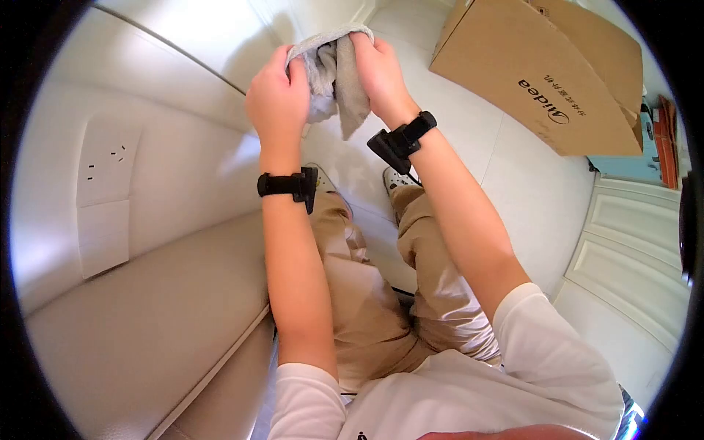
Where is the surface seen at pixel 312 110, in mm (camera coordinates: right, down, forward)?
(-60, -171, 293)

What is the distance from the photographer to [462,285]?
323 mm

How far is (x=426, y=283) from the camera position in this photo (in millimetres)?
373

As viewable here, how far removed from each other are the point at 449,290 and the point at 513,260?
0.423 feet

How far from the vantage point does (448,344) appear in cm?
38.9

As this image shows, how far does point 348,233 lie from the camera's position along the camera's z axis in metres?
0.409

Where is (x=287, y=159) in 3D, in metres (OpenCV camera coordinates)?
(-0.077, -0.080, 0.248)

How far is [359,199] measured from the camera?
1367 mm

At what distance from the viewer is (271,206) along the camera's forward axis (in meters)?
0.256

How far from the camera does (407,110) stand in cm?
23.0

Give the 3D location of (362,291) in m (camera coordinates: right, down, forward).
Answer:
(0.015, 0.103, 0.357)

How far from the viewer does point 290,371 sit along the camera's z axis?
232mm

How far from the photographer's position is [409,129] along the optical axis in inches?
9.45
